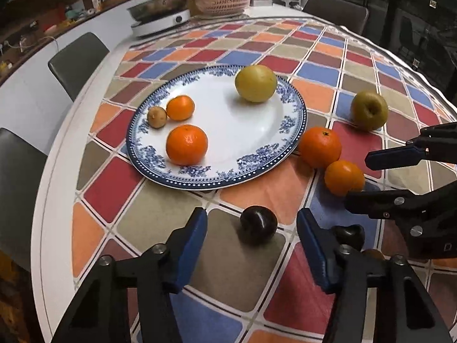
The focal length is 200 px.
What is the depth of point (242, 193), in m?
0.166
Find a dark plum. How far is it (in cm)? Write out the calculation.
Pixel: (258, 224)
Endpoints: (240, 224), (277, 228)
Size in the image = √((277 − 240)² + (228 − 224)²) = 37 px
Real size ≈ 2.6 cm
Depth = focal length × real size / size in the image = 200 × 2.6 / 37 = 14.1 cm
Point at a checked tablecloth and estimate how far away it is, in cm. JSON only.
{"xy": [279, 191], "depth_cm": 16.7}
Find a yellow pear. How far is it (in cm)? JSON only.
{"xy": [255, 84], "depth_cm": 20.5}
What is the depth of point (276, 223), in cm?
13.7
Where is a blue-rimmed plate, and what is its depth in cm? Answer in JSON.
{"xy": [294, 134], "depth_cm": 18.9}
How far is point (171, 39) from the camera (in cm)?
46.7
